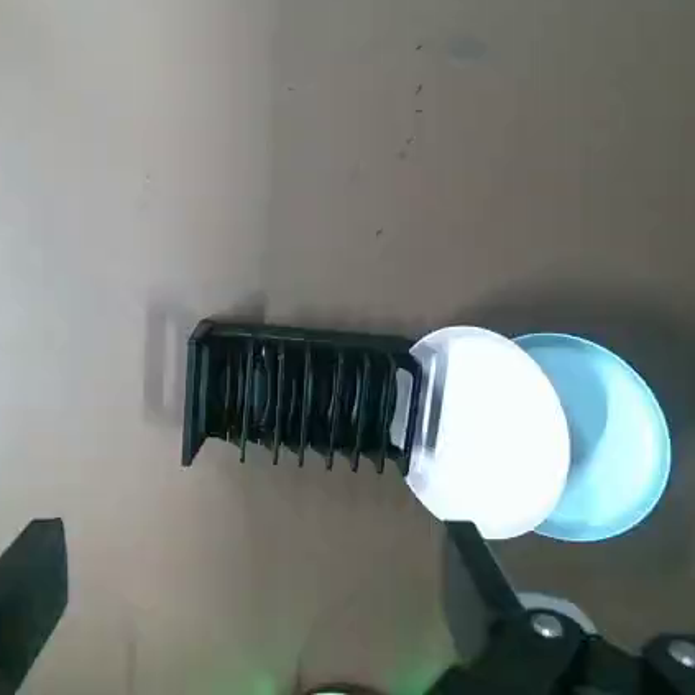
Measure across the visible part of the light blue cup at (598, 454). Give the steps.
Real span ~ 16.9 cm
Opposite edges: (586, 341), (608, 537)
Span in pixels = sqrt((608 - 586)**2 + (537 - 341)**2) = 197 px
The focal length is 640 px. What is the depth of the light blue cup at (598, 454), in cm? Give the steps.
Distance = focal length * real span / span in pixels = 640 * 16.9 / 197 = 54.9 cm
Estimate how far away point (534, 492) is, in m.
0.517
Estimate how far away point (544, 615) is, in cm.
9.7
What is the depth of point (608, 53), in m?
0.576
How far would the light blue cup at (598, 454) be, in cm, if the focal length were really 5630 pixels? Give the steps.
Distance = focal length * real span / span in pixels = 5630 * 16.9 / 197 = 483.0 cm
